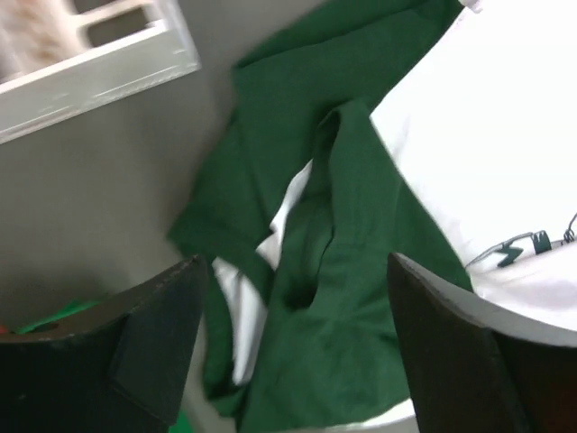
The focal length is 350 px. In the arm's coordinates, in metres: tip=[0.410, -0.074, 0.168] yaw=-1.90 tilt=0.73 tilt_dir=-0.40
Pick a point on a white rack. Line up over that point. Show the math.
White rack: pixel (57, 81)
Where the gripper would land: (286, 219)
Gap right in the picture ≈ -0.132 m
Gap up in the picture ≈ 0.089 m
Picture right, in the arm's axes = (cos(yaw), sin(yaw)) = (cos(-1.90), sin(-1.90)) = (-0.323, -0.946)
Picture up, in the arm's axes = (-sin(yaw), cos(yaw)) = (0.946, -0.323)
Move = gap right · picture right + gap up · picture up = -0.132 · (-0.323, -0.946) + 0.089 · (0.946, -0.323) = (0.127, 0.096) m
Goal = tip + move = (0.410, -0.074) + (0.127, 0.096) = (0.537, 0.022) m
Distance to move = √(0.127² + 0.096²) = 0.159 m
Lined up to begin with (within 0.02 m)? 0.159 ≥ 0.02, so no
